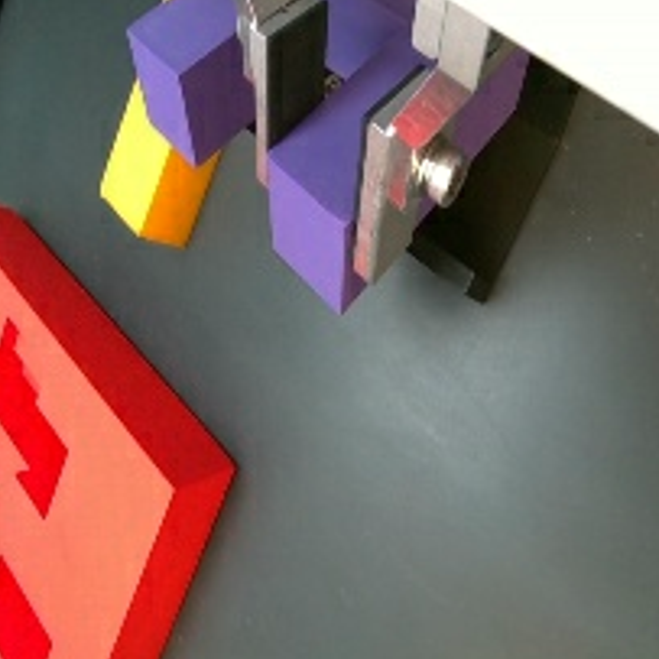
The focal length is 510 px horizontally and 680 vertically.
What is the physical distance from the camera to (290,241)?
0.523 feet

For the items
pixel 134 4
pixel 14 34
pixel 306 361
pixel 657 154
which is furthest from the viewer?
pixel 14 34

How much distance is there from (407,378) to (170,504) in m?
0.115

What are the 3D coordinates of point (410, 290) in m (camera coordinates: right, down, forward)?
(0.037, -0.014, 0.236)

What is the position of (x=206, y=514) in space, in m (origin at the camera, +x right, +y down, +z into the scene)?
(-0.063, 0.071, 0.259)

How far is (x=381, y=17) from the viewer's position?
18.7 centimetres

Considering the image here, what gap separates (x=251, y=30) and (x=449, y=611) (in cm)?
19.3

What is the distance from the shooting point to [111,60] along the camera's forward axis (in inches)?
12.48

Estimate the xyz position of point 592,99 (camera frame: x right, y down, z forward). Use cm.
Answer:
(10.6, -7.0, 20.7)

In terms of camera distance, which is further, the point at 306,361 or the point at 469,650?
the point at 306,361

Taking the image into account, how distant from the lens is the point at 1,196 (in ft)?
1.183

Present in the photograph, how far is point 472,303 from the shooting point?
0.225 metres

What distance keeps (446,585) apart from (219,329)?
14.9 cm

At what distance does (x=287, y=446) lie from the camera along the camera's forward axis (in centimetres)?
26.0

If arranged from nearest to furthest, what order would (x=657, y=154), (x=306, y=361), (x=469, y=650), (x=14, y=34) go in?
(x=657, y=154) < (x=469, y=650) < (x=306, y=361) < (x=14, y=34)

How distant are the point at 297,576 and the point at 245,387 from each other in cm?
7.6

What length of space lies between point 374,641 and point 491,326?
12.1 cm

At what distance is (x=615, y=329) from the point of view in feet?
0.667

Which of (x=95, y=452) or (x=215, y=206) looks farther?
(x=215, y=206)

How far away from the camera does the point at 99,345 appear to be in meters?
0.277

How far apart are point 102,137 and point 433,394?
0.242 metres

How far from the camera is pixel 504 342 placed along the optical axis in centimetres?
21.9
